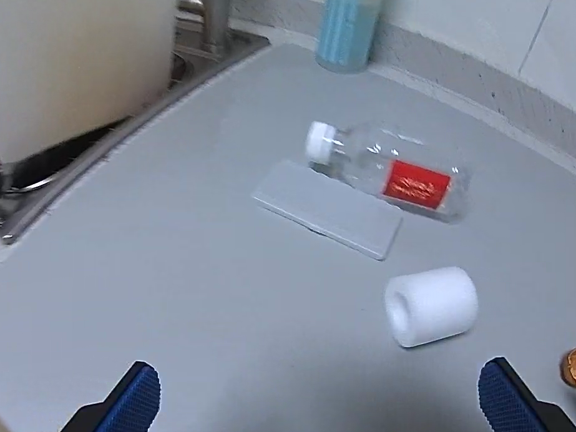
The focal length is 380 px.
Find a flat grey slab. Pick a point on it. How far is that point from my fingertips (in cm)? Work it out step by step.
Where the fingertips would meet: at (314, 356), depth ≈ 13.1 cm
Flat grey slab: at (328, 210), depth ≈ 28.6 cm
Forward = object depth - fingertip depth = 28.6 - 13.1 = 15.5 cm
Right of the fingertips ≈ 1.0 cm
Down from the fingertips ≈ -7.0 cm
Straight-line distance = √(forward² + right² + down²) = √(15.5² + 1.0² + (-7.0)²) = 17.0 cm
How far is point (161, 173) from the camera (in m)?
0.296
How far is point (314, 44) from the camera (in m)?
0.456
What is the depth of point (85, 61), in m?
0.269
